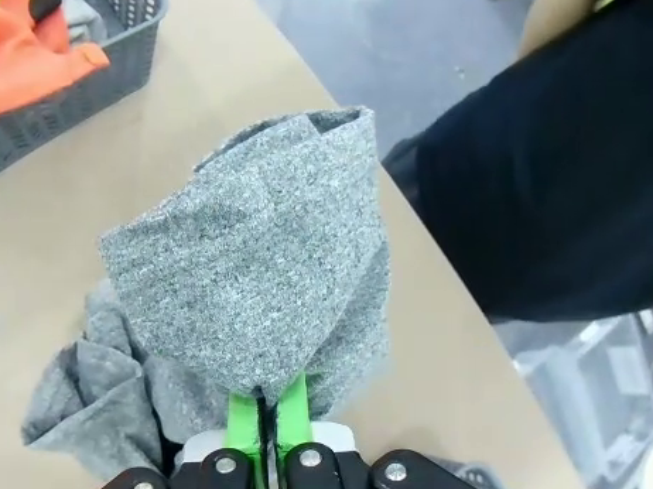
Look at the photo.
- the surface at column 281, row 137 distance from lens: 132 mm.
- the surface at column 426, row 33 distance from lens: 1727 mm.
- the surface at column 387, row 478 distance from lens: 93 mm.
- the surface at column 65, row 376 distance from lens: 201 mm.
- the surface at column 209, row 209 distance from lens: 116 mm.
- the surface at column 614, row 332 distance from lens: 1688 mm.
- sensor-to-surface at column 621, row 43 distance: 357 mm.
